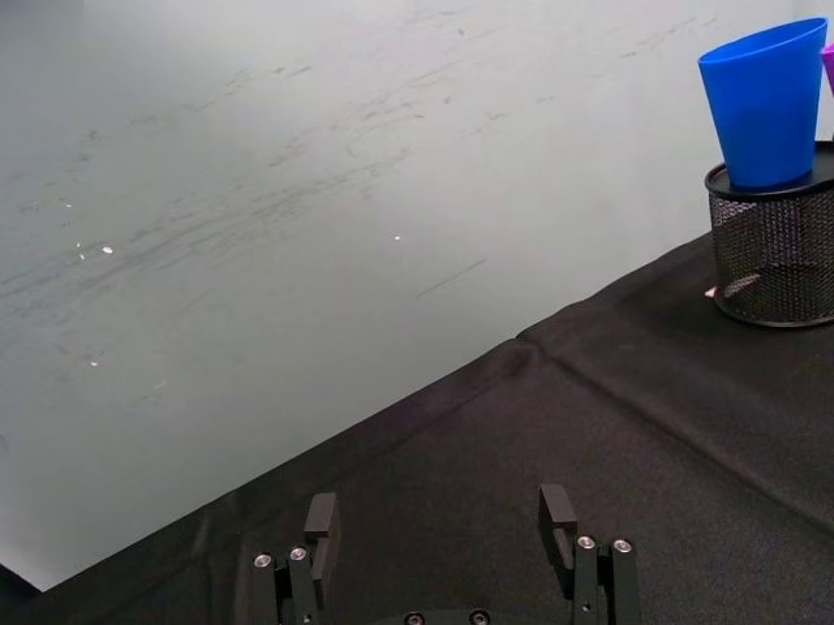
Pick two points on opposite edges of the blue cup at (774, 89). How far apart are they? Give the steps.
True span ~ 9.2 cm
Opposite edges: (759, 32), (798, 176)
Apparent span = sqrt((798 - 759)**2 + (176 - 32)**2) = 149 px
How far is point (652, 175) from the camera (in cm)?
81.3
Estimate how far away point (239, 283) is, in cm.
64.3
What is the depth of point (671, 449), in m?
0.287
